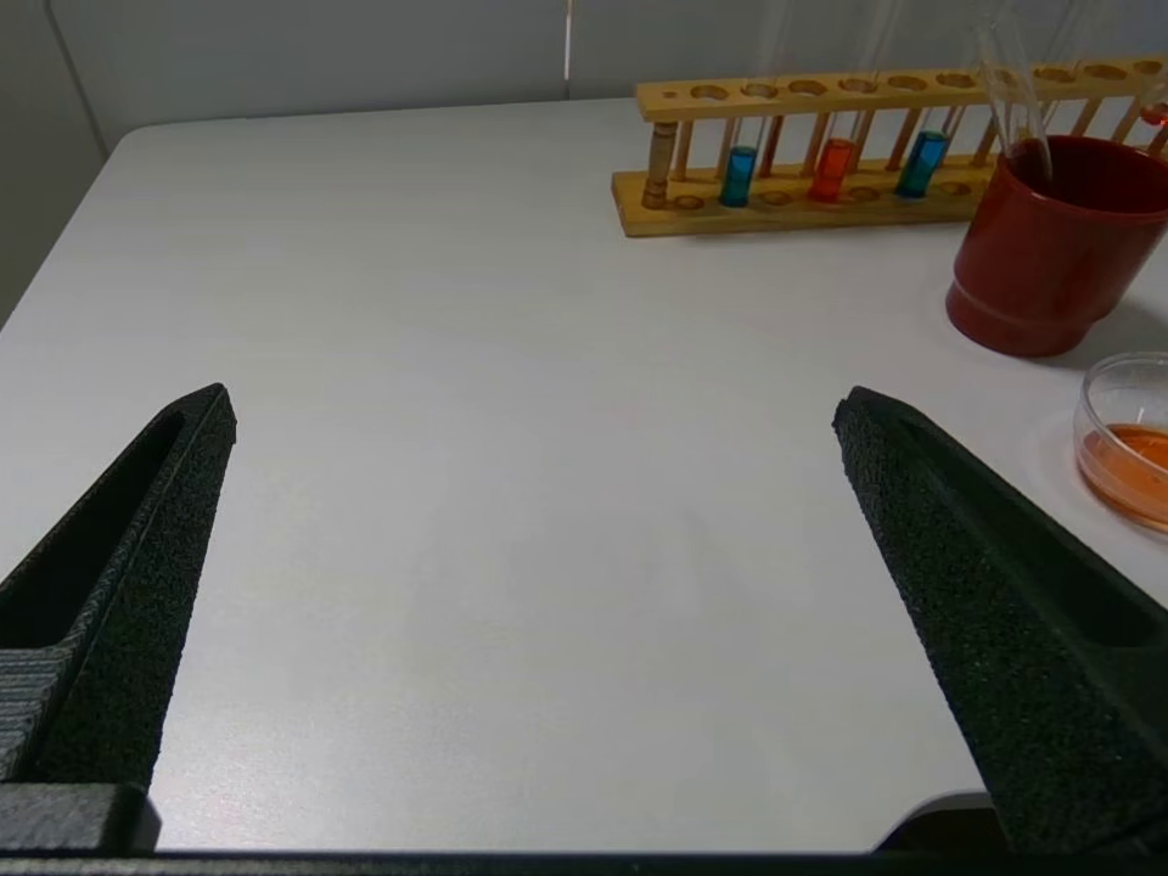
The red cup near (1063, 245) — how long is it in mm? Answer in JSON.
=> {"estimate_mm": 97}
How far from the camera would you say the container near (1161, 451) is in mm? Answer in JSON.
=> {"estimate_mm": 302}
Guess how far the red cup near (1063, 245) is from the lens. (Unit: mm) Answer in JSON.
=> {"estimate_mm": 315}
